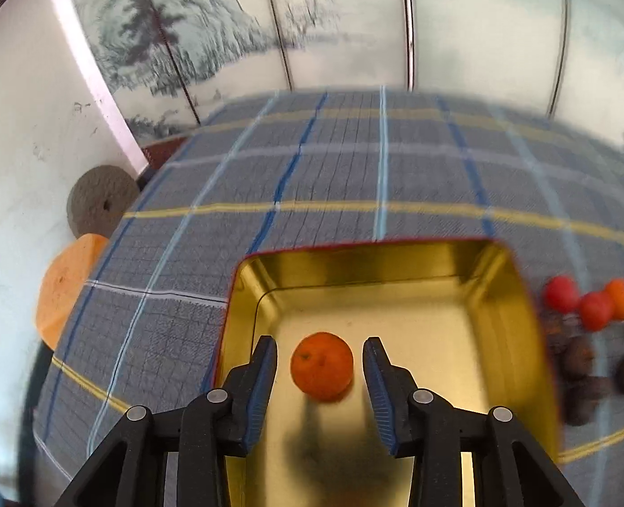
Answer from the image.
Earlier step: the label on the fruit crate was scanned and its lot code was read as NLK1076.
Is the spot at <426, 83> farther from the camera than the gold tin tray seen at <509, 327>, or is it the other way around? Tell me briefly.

That would be the spot at <426, 83>.

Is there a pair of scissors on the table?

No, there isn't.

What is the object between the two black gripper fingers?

It is a small round orange fruit that looks like a mandarin.

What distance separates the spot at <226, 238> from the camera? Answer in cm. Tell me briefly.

25.4 cm.

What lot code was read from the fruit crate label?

The lot code read from the fruit crate label was NLK1076.

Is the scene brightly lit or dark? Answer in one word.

Bright

